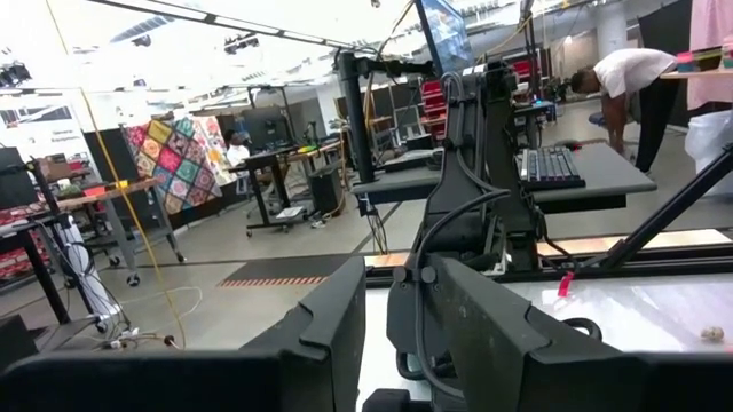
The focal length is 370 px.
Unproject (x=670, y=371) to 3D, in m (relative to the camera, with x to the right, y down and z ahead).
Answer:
(0.029, 0.016, 0.035)

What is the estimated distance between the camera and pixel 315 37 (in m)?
4.953

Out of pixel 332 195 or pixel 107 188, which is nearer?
pixel 107 188

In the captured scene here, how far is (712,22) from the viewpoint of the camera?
3032 millimetres

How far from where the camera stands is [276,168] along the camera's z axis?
4.586 metres

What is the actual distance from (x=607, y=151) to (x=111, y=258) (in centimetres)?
498.5

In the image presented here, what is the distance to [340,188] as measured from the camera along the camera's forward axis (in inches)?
190.02

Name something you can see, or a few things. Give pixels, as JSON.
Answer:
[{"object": "person", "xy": [629, 76]}]

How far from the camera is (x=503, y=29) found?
190.80 inches

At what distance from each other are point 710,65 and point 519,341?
328.4 cm

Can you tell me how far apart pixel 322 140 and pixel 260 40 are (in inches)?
62.93

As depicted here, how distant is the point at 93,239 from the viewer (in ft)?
13.770

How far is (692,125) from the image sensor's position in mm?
2832

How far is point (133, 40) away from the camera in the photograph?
476.6cm

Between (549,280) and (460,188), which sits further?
(549,280)

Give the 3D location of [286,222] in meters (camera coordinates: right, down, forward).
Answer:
(-1.021, 0.162, 4.573)

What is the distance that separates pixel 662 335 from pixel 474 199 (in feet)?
1.157

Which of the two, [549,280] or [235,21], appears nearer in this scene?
[549,280]
